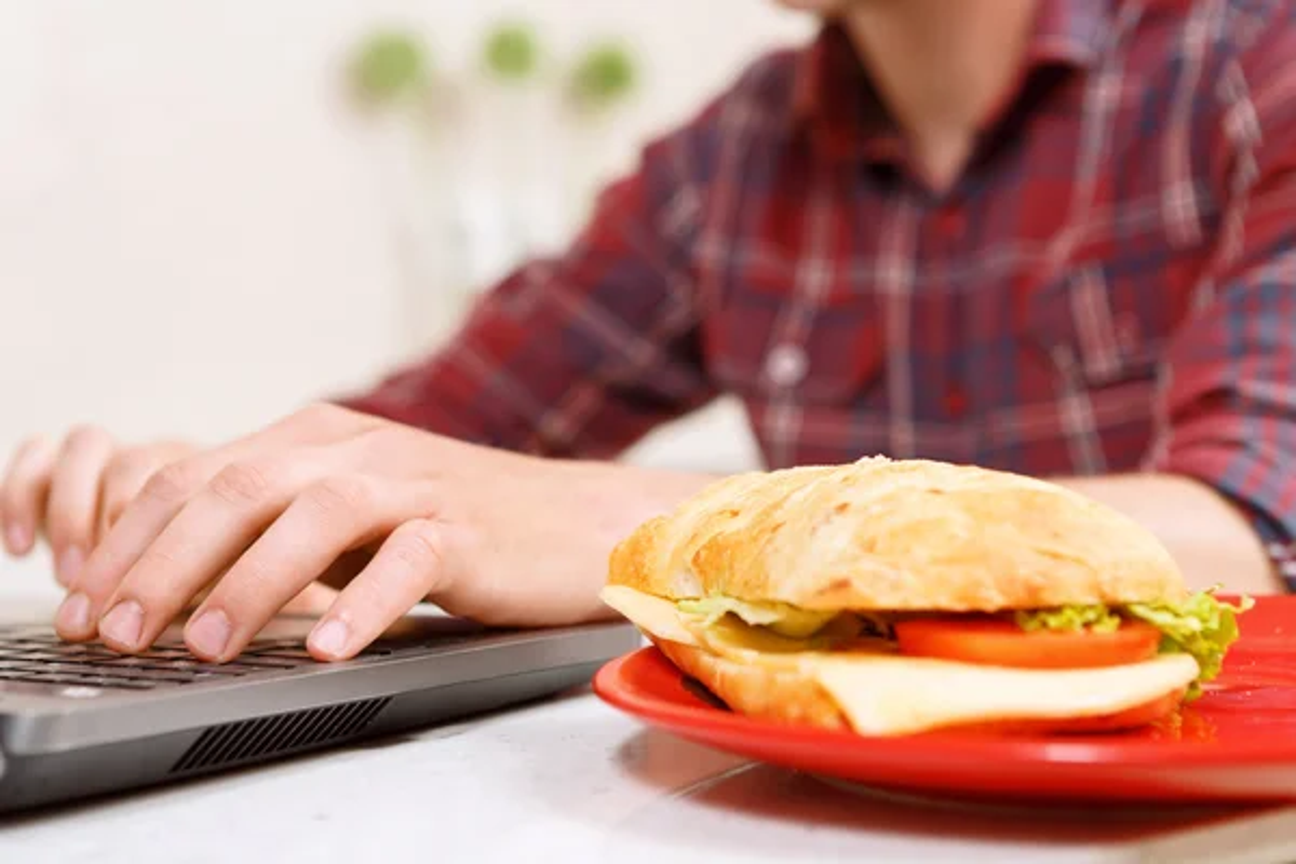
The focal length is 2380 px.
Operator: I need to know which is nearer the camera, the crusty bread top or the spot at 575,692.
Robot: crusty bread top
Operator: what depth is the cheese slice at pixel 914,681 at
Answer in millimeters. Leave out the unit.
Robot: 572
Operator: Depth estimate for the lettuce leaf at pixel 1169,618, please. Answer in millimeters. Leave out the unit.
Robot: 602
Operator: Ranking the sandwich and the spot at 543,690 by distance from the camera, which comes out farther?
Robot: spot at 543,690
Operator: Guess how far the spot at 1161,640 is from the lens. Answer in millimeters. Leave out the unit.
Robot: 621
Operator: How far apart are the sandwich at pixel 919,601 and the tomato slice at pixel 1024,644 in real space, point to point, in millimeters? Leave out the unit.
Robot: 28
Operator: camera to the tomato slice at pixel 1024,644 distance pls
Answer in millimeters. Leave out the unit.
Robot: 580
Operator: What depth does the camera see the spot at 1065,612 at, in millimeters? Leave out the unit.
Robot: 584
